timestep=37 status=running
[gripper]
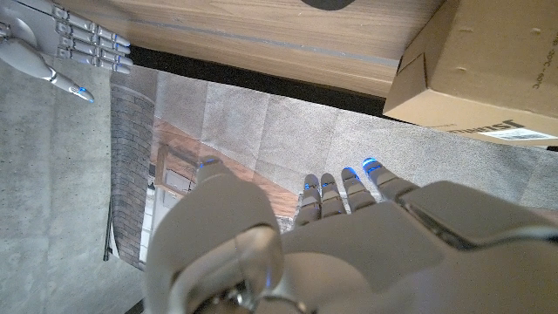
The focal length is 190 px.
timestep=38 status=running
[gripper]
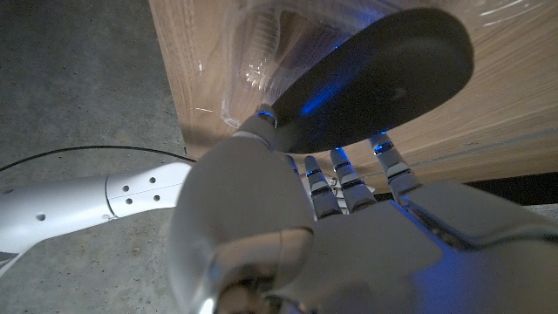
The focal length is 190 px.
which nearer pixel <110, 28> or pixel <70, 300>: Pixel <70, 300>
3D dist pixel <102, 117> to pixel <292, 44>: 857 mm
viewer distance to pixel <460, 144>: 310 mm
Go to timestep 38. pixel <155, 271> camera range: 650 mm
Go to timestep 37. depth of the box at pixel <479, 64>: 146 mm
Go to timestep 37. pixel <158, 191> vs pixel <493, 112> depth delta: 631 mm
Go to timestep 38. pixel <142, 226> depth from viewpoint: 665 mm
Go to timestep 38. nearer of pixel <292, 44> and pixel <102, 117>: Pixel <292, 44>
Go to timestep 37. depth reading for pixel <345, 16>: 241 mm
